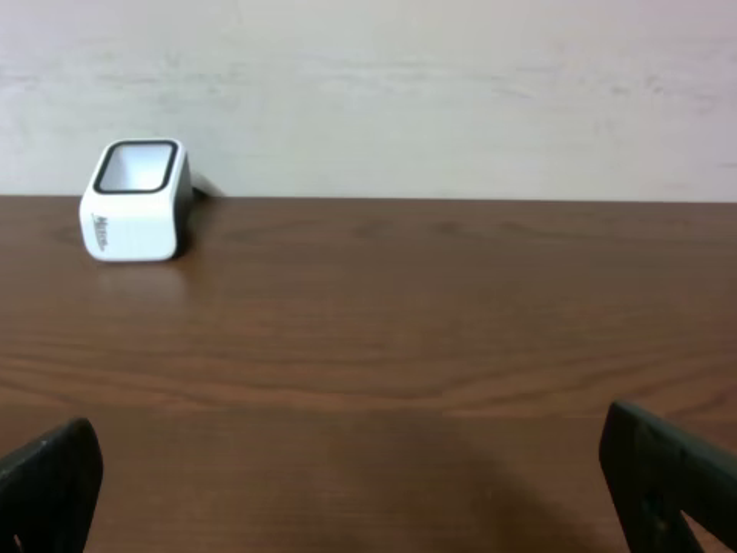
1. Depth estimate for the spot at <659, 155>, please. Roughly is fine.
About 597mm
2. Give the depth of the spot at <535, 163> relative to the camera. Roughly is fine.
About 598mm
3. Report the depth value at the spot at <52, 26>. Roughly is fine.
About 506mm
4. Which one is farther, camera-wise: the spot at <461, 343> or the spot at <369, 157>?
The spot at <369, 157>
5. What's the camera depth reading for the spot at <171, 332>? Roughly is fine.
About 380mm
